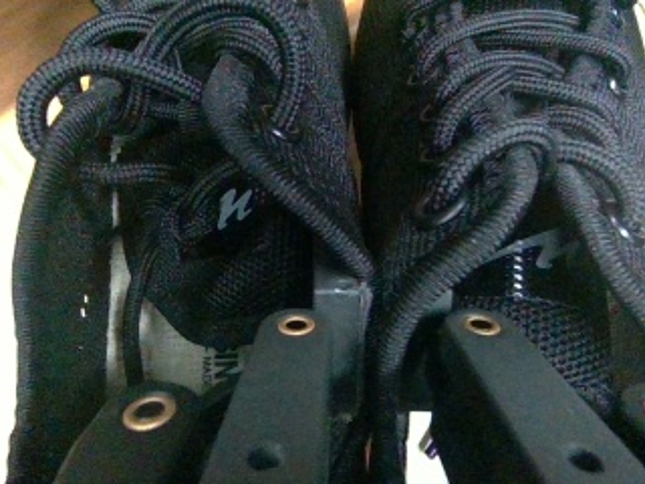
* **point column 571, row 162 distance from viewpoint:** 9cm.
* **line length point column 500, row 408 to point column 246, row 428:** 3cm.
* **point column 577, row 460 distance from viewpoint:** 5cm.
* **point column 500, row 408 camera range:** 6cm.
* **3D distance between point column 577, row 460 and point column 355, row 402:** 4cm.
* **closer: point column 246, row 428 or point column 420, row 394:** Point column 246, row 428.
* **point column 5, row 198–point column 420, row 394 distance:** 21cm.
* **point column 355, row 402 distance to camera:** 8cm.
